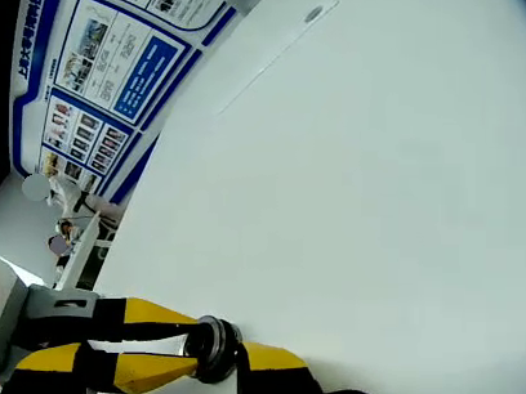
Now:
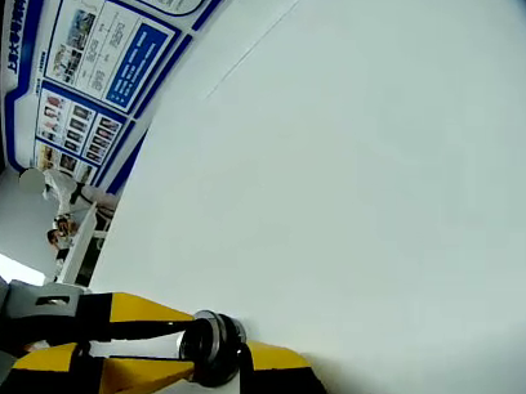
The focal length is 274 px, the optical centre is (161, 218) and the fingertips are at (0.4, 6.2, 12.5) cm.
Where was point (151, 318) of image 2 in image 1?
[160, 320]
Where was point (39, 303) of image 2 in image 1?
[57, 305]
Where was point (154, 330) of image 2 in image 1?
[161, 331]
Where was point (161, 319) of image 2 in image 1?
[169, 322]
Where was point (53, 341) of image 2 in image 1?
[60, 342]
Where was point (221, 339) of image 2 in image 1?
[220, 341]
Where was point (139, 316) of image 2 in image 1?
[150, 318]
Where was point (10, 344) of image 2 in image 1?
[28, 342]
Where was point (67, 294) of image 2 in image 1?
[84, 298]
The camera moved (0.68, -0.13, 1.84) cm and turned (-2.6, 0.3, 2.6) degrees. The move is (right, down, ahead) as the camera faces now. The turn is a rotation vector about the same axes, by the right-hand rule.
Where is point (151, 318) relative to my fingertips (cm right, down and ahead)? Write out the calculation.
Match in image 1: (160, 320)
Lens distortion: small
Corrected for the turn = (160, 320) rotated by (2.6, -0.3, -2.6) degrees = (163, 306)
Shift in x = 163 - 151 = 12 px
Pixels from centre = 163 - 161 = 2 px
Depth = (focal length × move right - pixels from centre × move ahead) / shift = (274 × 0.68 - 2 × 1.84) / 12 = (186.32 - 3.68) / 12 = 182.64 / 12 = 15.2 cm
Right of the camera ≈ -0.6 cm
Down from the camera ≈ 5.9 cm
From the fingertips = (right, down, depth) - fingertips = (-0.6, 5.9, 15.2) - (0.4, 6.2, 12.5) = (-1.0, -0.3, 2.7) cm
Is that point where the fingertips would close? no
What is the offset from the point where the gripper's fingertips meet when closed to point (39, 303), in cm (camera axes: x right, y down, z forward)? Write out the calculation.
Match in image 1: (57, 305)
Lens distortion: too large to triangulate
Depth by eye ≈ 16.1 cm
Right of the camera ≈ -8.0 cm
Down from the camera ≈ 5.6 cm
From the fingertips = (right, down, depth) - fingertips = (-8.0, 5.6, 16.1) - (0.4, 6.2, 12.5) = (-8.4, -0.6, 3.6) cm
Is that point where the fingertips would close? no
